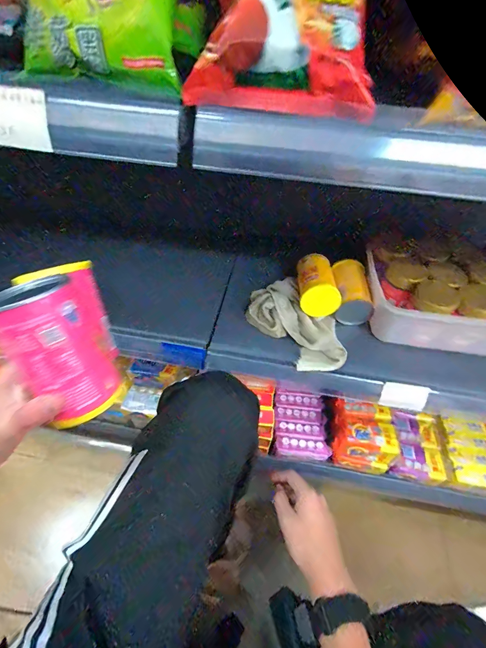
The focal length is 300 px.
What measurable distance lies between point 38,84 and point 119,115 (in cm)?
8.0

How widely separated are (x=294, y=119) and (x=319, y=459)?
0.674 metres

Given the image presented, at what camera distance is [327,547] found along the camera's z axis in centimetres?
37.3

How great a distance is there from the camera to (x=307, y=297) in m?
0.524

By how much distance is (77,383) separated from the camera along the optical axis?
0.246 meters

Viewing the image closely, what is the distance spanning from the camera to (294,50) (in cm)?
21.6

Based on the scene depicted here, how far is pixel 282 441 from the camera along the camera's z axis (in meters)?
0.706

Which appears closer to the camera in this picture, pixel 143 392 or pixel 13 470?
pixel 143 392

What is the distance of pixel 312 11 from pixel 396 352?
51.3 cm

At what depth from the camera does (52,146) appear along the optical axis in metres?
0.275

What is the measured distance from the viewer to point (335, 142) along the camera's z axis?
0.253m

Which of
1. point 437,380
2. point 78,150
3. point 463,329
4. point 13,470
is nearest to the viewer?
point 78,150

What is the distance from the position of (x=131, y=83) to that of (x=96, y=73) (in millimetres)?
35

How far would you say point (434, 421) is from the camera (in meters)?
0.753

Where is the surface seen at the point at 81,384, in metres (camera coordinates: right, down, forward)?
(-0.130, 0.048, 0.248)

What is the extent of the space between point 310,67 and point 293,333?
381 mm

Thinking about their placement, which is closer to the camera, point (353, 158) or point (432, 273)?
point (353, 158)

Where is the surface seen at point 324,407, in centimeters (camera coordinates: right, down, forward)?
(19.9, 19.9, 74.6)

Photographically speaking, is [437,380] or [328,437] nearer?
[437,380]

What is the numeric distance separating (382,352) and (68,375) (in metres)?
0.526

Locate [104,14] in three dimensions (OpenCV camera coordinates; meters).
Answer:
(-0.110, -0.248, 0.232)

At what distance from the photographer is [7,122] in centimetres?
27.3

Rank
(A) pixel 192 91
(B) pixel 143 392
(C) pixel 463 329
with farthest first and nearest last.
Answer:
(B) pixel 143 392 → (C) pixel 463 329 → (A) pixel 192 91
